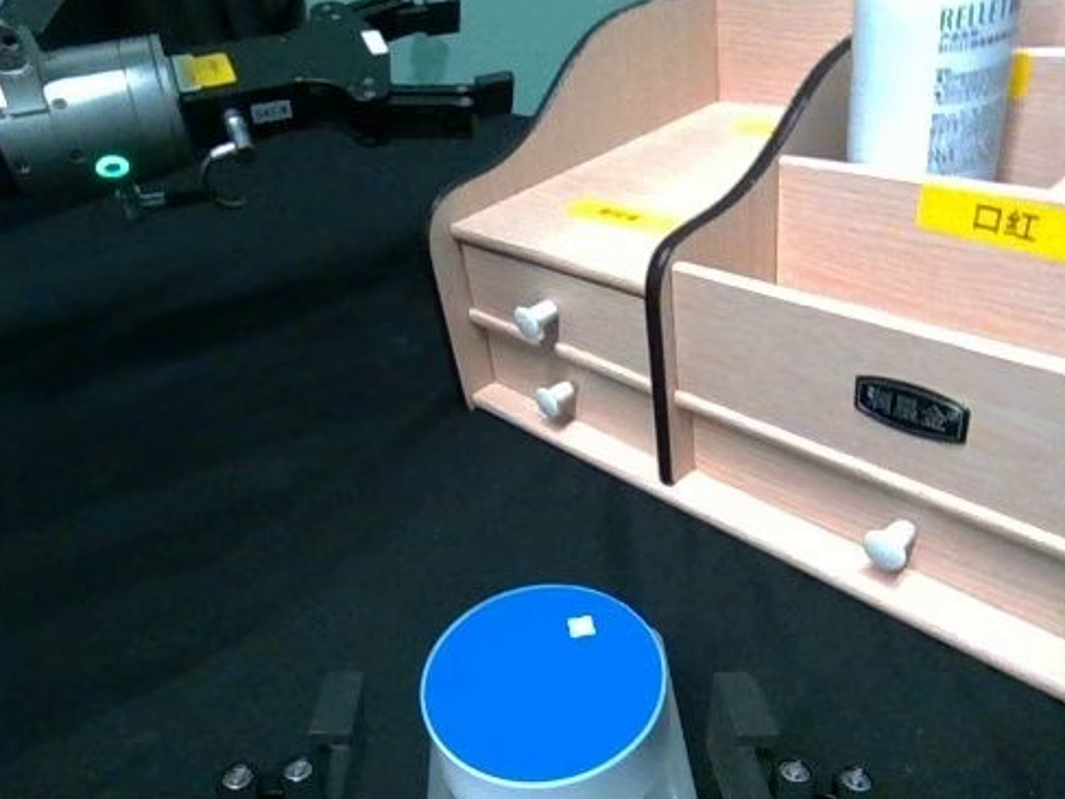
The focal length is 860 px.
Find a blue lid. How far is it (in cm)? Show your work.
Pixel: (544, 684)
Edge pixels: (422, 684), (666, 684)
Size in the image = 666 - 422 = 244 px
Actual size: about 5.3 cm
Distance = focal length * actual size / size in the image = 860 * 5.3 / 244 = 18.7 cm
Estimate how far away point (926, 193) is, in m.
0.25
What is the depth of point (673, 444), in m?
0.30
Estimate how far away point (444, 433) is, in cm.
37.0
